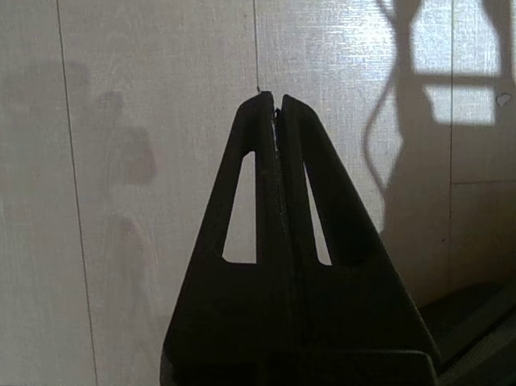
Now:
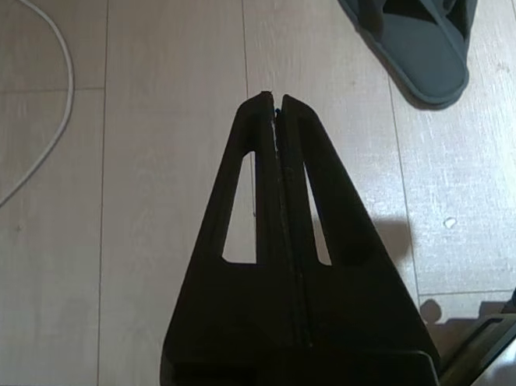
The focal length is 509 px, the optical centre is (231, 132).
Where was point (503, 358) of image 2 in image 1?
out of view
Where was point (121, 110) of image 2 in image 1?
out of view
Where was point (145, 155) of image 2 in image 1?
[114, 11]
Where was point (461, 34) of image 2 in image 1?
out of view
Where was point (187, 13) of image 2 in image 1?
out of view
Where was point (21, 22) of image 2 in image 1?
out of view
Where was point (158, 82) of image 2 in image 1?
out of view
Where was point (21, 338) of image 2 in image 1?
out of view
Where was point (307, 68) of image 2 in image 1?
out of view
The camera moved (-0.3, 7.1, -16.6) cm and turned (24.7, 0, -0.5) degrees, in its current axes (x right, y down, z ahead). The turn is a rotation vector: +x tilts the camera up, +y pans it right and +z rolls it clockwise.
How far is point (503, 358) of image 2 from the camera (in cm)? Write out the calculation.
Match in image 1: out of view, so can't triangulate
Depth ~ 37.7 cm
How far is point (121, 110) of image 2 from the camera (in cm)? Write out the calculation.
Match in image 1: out of view, so can't triangulate
Depth ~ 69.5 cm
